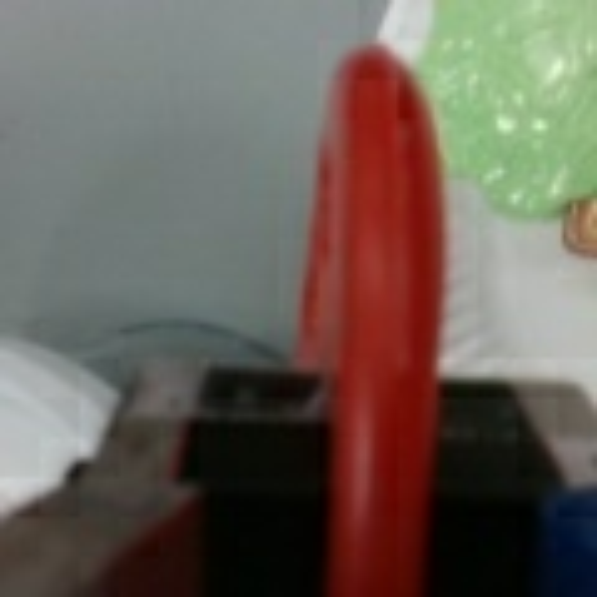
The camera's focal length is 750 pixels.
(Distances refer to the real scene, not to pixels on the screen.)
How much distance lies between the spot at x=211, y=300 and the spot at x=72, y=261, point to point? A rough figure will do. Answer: That's roughly 8 cm.
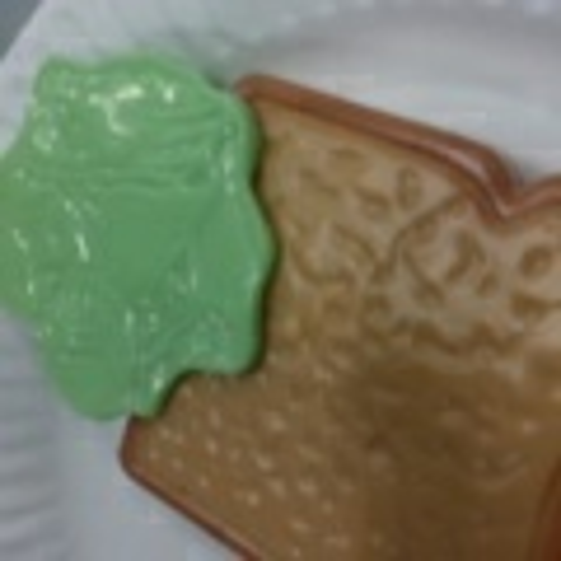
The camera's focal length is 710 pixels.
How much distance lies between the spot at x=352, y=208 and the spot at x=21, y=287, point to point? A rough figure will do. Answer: That's roughly 8 cm.
